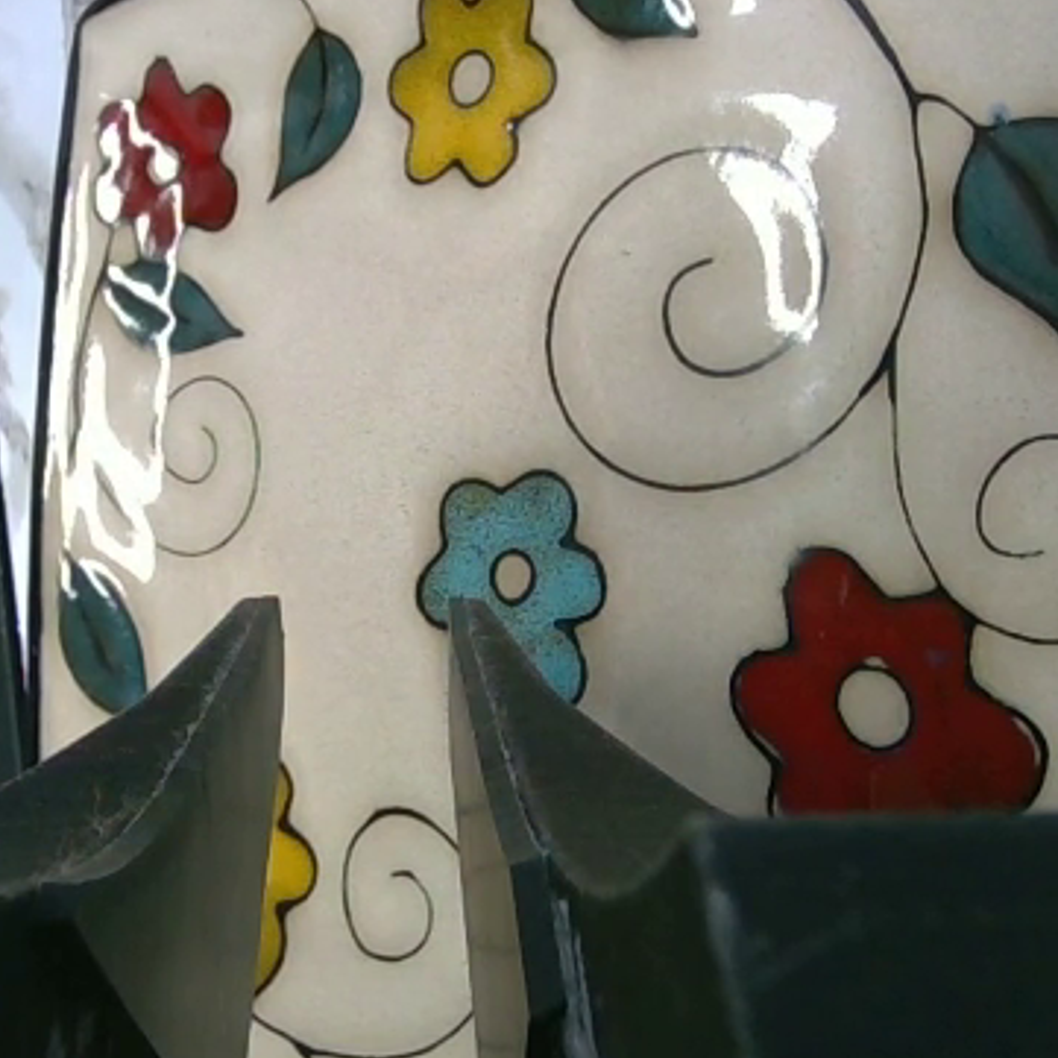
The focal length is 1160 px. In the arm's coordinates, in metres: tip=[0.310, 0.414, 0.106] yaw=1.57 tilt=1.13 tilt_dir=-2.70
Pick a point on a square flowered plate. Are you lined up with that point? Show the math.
Square flowered plate: at (678, 218)
Going straight down, the gripper lands at: (521, 616)
Error right in the picture: about 0.030 m
Error up in the picture: about 0.055 m
Picture right, in the arm's axes = (cos(yaw), sin(yaw)) = (cos(1.57), sin(1.57)) = (0.001, 1.000)
Picture up, in the arm's axes = (-sin(yaw), cos(yaw)) = (-1.000, 0.001)
Move = error right * picture right + error up * picture up = 0.030 * (0.001, 1.000) + 0.055 * (-1.000, 0.001) = (-0.055, 0.030) m
Target = tip + move = (0.310, 0.414) + (-0.055, 0.030) = (0.255, 0.444) m
Distance to move = sqrt((-0.055)^2 + 0.030^2) = 0.063 m
Lined up (within 0.02 m)? 0.063 >= 0.02, so no
